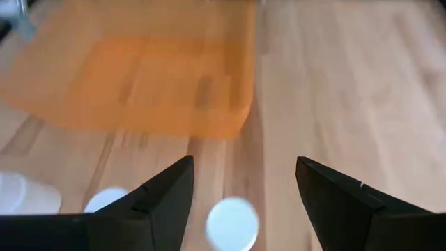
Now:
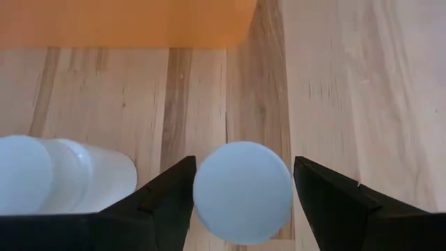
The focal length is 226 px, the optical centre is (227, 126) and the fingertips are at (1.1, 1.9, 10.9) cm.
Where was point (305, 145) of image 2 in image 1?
[275, 210]
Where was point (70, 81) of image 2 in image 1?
[121, 155]
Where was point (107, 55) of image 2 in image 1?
[147, 138]
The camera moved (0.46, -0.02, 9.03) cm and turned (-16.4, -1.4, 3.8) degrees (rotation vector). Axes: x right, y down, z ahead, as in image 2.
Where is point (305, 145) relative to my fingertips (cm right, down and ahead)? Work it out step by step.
In image 1: (275, 210)
Lens distortion: small
Without the rotation = (275, 210) rotated by (16.4, 1.4, -3.8) degrees = (281, 139)
Disparity in x = 281 - 305 = -24 px
Pixels from centre = 281 - 227 = 54 px
Depth = (focal length * move right - pixels from centre * move ahead) / disparity = (226 * 0.46 - 54 * 9.03) / (-24) = (103.96 - 487.62) / (-24) = -383.66 / (-24) = 16.0 cm
Right of the camera = (x - centre x) * depth / focal length = (305 - 227) * 16.0 / 226 = 5.5 cm
Down from the camera = (y - centre y) * depth / focal length = (145 - 126) * 16.0 / 226 = 1.3 cm
From the fingertips = (right, down, depth) - fingertips = (5.5, 1.3, 16.0) - (1.1, 1.9, 10.9) = (4.4, -0.6, 5.1) cm
Would closing now pinch that exact spot? no
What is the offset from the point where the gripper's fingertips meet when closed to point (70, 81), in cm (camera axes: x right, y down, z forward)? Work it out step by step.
In image 1: (121, 155)
Lens distortion: small
Without the rotation = (121, 155) rotated by (16.4, 1.4, -3.8) degrees = (128, 97)
Disparity in x = 128 - 70 = 58 px
Pixels from centre = 128 - 227 = -99 px
Depth = (focal length * move right - pixels from centre * move ahead) / disparity = (226 * 0.46 - (-99) * 9.03) / 58 = (103.96 - (-893.97)) / 58 = 997.93 / 58 = 17.2 cm
Right of the camera: about -12.1 cm
Down from the camera: about -3.5 cm
From the fingertips = (right, down, depth) - fingertips = (-12.1, -3.5, 17.2) - (1.1, 1.9, 10.9) = (-13.2, -5.4, 6.3) cm
Would closing now pinch that exact spot? no
